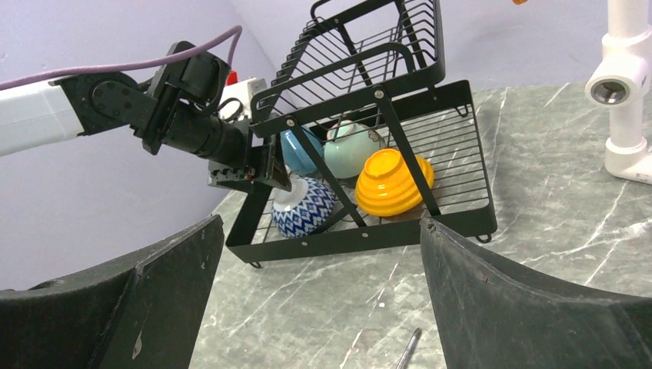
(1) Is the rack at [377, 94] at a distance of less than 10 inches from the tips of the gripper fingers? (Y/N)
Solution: Y
